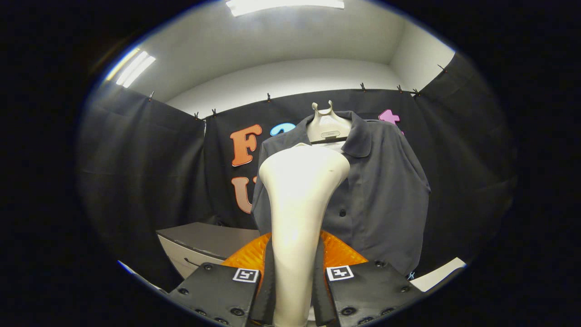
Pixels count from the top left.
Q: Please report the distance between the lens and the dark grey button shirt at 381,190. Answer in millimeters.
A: 309
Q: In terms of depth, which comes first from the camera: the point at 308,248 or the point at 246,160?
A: point at 308,248
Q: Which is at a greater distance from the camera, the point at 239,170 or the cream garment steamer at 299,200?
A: point at 239,170
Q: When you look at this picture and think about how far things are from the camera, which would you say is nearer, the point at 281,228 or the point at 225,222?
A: point at 281,228
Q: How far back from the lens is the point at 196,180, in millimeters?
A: 1078
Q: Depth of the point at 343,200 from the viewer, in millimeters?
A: 325
